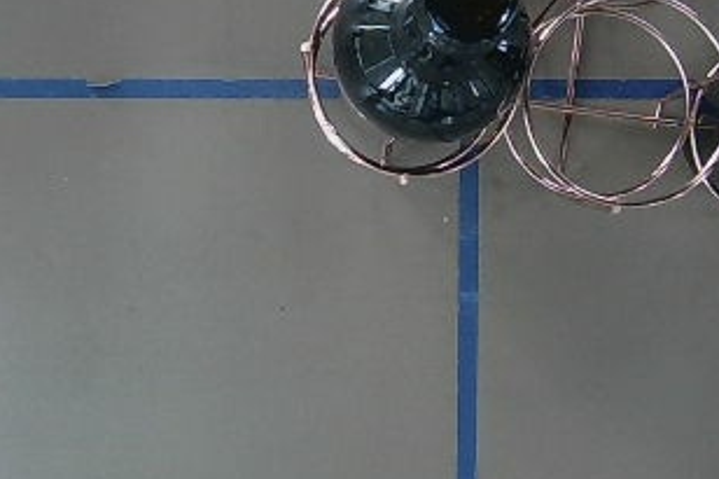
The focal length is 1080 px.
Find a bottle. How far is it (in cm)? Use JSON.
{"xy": [430, 29], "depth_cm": 28.8}
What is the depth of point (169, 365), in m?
0.533
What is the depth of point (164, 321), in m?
0.533
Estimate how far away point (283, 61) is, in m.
0.536
